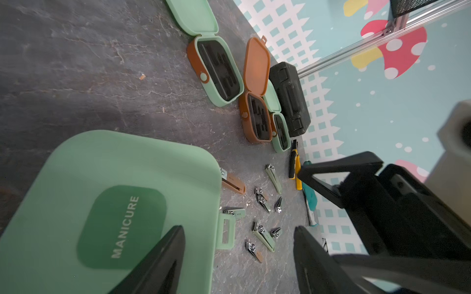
Prompt: What lateral offset do the fingertips have to make up to be aligned with the mint green case at pixel x=108, y=177 (meters)?
Response: 0.082 left

Prompt: you're the gripper. is the black foam insert at pixel x=255, y=105 less than 0.2 meters from your fingertips? (Y/N)
Response: N

Prompt: How far must the end effector move forward until its tips are level with the mint green case at pixel x=108, y=177 (meters)? Digits only.
Response: 0.022

